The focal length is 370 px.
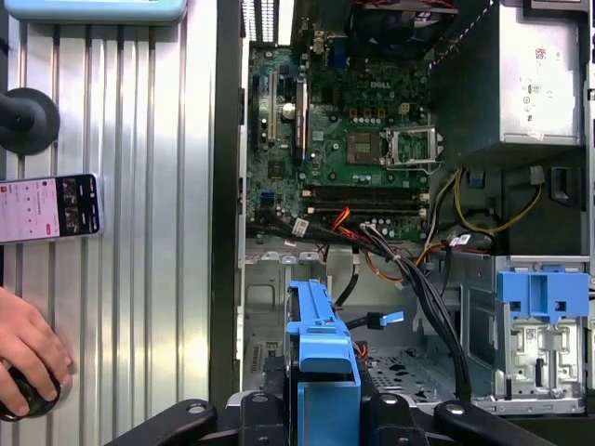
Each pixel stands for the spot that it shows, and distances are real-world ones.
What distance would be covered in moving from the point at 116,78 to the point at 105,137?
0.078m

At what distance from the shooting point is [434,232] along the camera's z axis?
18.50 inches

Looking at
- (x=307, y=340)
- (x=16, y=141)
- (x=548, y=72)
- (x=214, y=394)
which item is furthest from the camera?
(x=16, y=141)

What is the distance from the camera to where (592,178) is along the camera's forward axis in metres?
0.339

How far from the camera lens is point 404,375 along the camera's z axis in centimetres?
41.1

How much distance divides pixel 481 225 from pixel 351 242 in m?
0.203

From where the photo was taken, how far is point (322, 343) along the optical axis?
0.122 meters

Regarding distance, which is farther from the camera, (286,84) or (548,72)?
(286,84)

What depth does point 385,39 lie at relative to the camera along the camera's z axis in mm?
396

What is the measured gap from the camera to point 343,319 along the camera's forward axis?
48.2 cm

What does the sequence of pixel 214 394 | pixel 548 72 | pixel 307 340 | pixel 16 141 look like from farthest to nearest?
1. pixel 16 141
2. pixel 548 72
3. pixel 214 394
4. pixel 307 340

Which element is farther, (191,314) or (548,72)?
(191,314)

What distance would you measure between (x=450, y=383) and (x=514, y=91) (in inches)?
11.70

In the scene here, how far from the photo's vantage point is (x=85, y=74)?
466mm

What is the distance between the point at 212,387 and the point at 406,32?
39.1 centimetres

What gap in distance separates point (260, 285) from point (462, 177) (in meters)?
0.293

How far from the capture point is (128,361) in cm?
46.1

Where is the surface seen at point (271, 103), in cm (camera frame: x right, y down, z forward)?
(-3.0, -15.4, 45.9)

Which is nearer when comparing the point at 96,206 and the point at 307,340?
the point at 307,340

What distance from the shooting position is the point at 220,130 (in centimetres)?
30.4

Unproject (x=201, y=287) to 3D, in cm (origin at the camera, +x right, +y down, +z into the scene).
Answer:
(-11.9, 7.7, 46.7)

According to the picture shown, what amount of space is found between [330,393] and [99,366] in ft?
1.474

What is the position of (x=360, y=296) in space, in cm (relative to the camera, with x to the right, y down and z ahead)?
(8.5, 9.2, 48.4)
